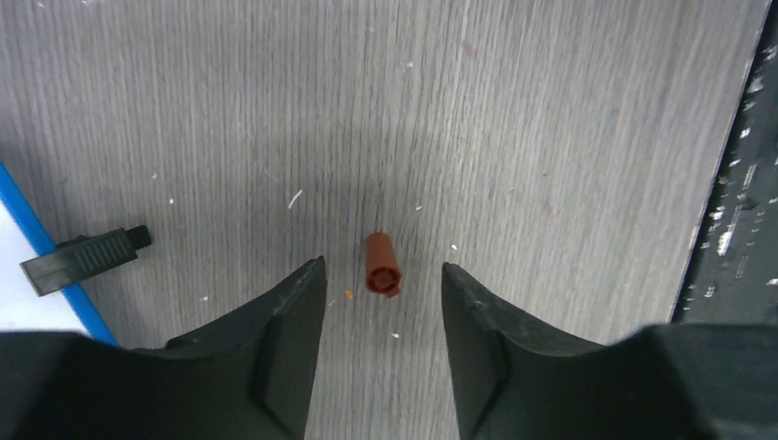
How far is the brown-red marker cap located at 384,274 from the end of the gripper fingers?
1.7 cm

